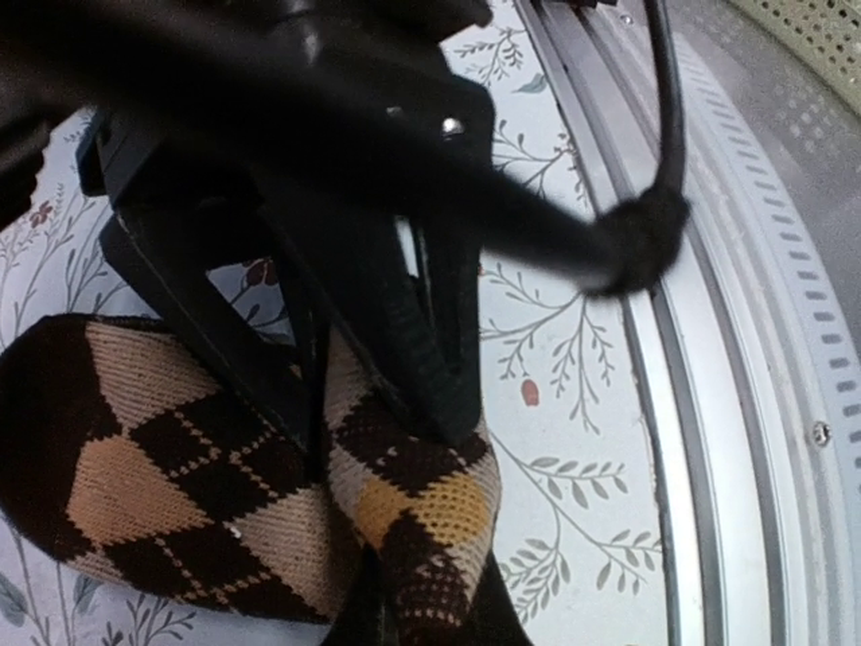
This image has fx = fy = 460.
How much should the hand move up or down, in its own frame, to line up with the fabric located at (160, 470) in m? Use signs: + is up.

+0.004

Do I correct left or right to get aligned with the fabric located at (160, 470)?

left

